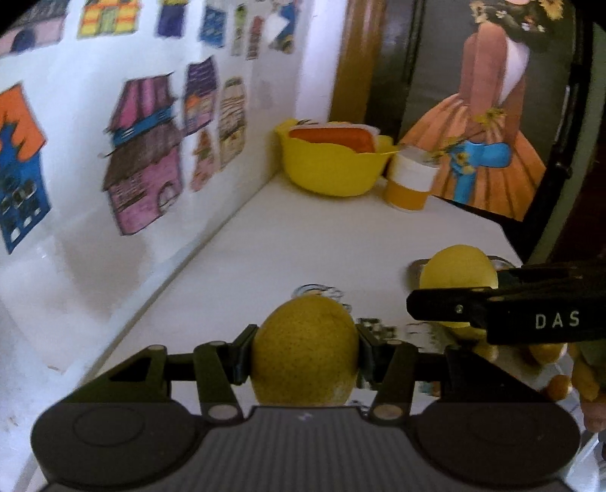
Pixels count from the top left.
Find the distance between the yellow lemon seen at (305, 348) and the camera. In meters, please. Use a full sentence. The z-distance from the camera to the yellow lemon seen at (305, 348) is 0.106 m.
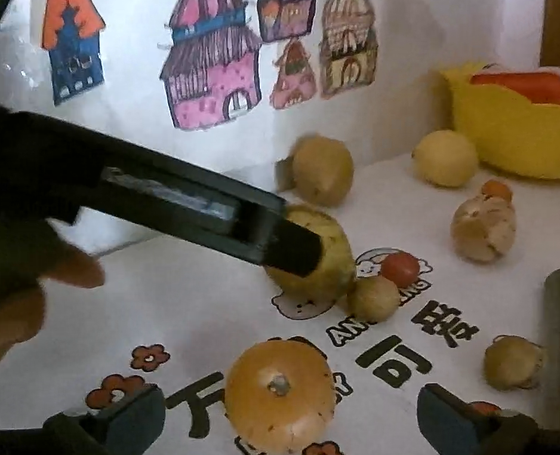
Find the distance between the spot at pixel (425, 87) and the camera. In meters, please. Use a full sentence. The z-distance from the camera to the spot at pixel (425, 87) is 0.481 m.
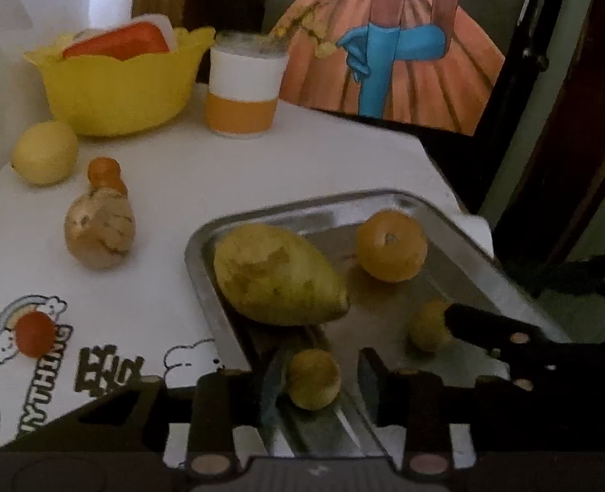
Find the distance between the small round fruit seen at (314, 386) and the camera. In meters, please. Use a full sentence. The z-distance from the camera to the small round fruit seen at (314, 386) is 0.156 m.
